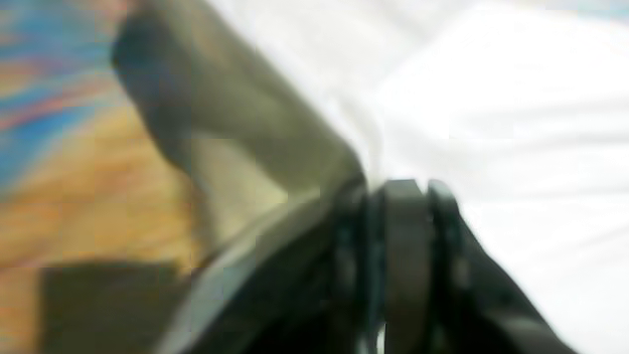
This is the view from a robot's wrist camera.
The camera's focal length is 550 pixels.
depth at the spot at (339, 234) ... 9.9 cm
extra depth of the spot at (561, 91) over the spot at (494, 323) ... 16.2 cm
farther from camera (the spot at (542, 10) vs the spot at (249, 338)) ... the spot at (542, 10)
the spot at (54, 294) distance from viewpoint ... 20.8 cm
estimated 3D distance, the spot at (561, 91) to the spot at (494, 323) ... 19.2 cm
the spot at (185, 196) distance from lens ... 21.3 cm
